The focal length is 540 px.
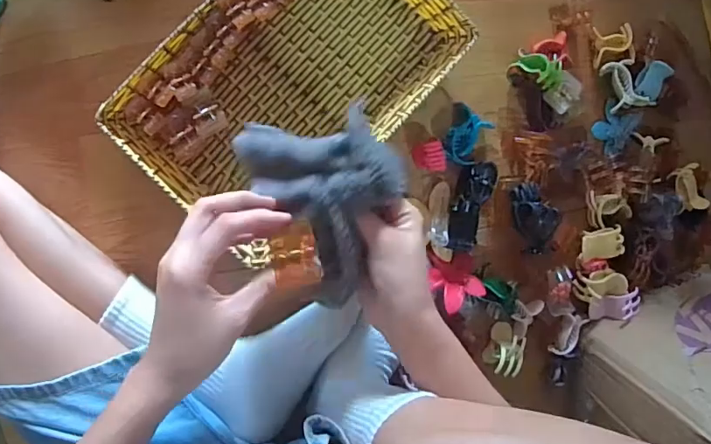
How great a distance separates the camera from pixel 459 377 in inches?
15.87

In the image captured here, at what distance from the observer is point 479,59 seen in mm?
548

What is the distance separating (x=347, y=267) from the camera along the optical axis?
1.324ft

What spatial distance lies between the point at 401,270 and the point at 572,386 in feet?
1.128

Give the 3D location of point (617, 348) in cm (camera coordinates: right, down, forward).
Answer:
(29.3, 13.6, 52.7)

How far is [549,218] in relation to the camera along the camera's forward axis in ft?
1.672

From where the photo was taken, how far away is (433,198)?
55.7 centimetres

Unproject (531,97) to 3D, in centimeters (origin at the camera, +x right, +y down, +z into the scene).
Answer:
(19.5, -12.9, 55.3)

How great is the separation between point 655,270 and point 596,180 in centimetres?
16.2

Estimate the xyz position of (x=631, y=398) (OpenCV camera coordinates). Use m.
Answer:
(0.281, 0.170, 0.461)

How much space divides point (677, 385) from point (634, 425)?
0.055 metres

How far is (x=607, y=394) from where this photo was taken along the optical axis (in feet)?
1.652

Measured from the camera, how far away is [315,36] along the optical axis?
51.1 cm

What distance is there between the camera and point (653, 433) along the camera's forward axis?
16.14 inches

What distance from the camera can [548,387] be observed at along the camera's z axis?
600mm
